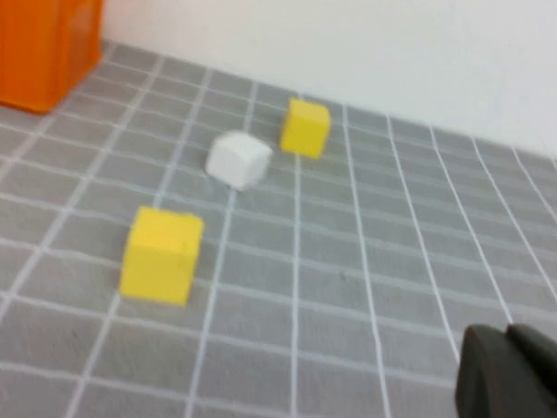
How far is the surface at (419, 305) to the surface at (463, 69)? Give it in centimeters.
Straight-line distance, the surface at (419, 305) to the surface at (463, 69): 33.5 cm.
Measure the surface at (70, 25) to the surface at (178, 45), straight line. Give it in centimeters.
The surface at (70, 25) and the surface at (178, 45) are 17.7 cm apart.
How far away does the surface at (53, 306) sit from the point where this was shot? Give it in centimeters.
The estimated depth of the surface at (53, 306) from the camera is 27.8 cm.
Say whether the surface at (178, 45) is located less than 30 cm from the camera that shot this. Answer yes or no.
No
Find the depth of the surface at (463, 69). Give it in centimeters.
From where the picture was taken, the surface at (463, 69) is about 59.3 cm away.
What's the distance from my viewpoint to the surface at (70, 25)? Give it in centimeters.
Measured from the camera, the surface at (70, 25) is 41.5 cm away.
